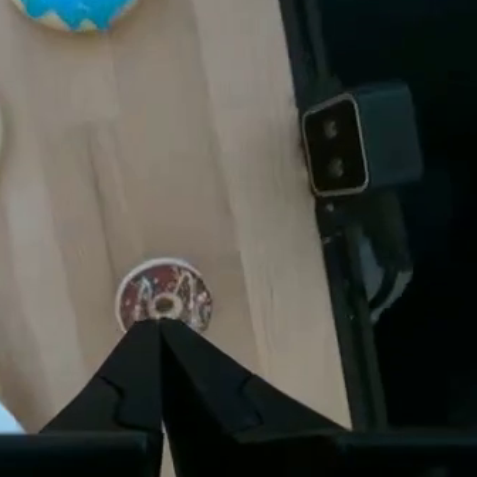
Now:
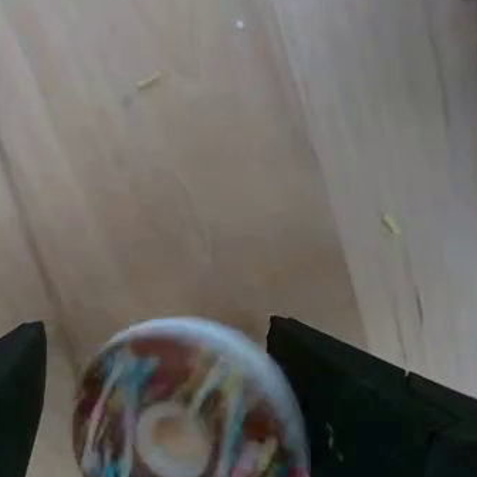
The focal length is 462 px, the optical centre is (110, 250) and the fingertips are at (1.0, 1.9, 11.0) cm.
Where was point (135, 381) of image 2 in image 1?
[150, 286]
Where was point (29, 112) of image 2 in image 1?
[114, 183]
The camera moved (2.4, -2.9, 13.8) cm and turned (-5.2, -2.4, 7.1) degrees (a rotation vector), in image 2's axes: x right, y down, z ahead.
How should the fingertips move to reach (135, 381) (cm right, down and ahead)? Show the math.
In image 1: (150, 286)
Lens distortion: small
With the camera's turn undone = (150, 286) rotated by (5.2, 2.4, -7.1) degrees = (171, 238)
Shift in y = 238 - 381 = -143 px
Pixels from centre = 238 - 250 = -12 px
Depth = (focal length · move down - pixels from centre · move ahead) / shift = (462 · (-2.9) - (-12) · 13.8) / (-143) = (-1339.8 - (-165.6)) / (-143) = -1174.2 / (-143) = 8.2 cm
Right of the camera = (x - centre x) · depth / focal length = (135 - 110) · 8.2 / 462 = 0.4 cm
Down from the camera = (y - centre y) · depth / focal length = (381 - 250) · 8.2 / 462 = 2.3 cm
Offset = (right, down, depth) - fingertips = (0.4, 2.3, 8.2) - (1.0, 1.9, 11.0) = (-0.6, 0.4, -2.8) cm
If I closed now, would that point be between the fingertips? maybe
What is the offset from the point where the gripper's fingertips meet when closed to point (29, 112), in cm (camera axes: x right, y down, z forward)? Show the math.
In image 1: (114, 183)
Lens distortion: small
With the camera's turn undone = (114, 183) rotated by (5.2, 2.4, -7.1) degrees = (122, 138)
Shift in x = 122 - 29 = 93 px
Pixels from centre = 122 - 110 = 12 px
Depth = (focal length · move right - pixels from centre · move ahead) / shift = (462 · 2.4 - 12 · 13.8) / 93 = (1108.8 - 165.6) / 93 = 943.2 / 93 = 10.1 cm
Right of the camera = (x - centre x) · depth / focal length = (29 - 110) · 10.1 / 462 = -1.8 cm
Down from the camera = (y - centre y) · depth / focal length = (112 - 250) · 10.1 / 462 = -3.0 cm
Offset = (right, down, depth) - fingertips = (-1.8, -3.0, 10.1) - (1.0, 1.9, 11.0) = (-2.8, -4.9, -0.9) cm
If I closed now, would that point be between the fingertips? no
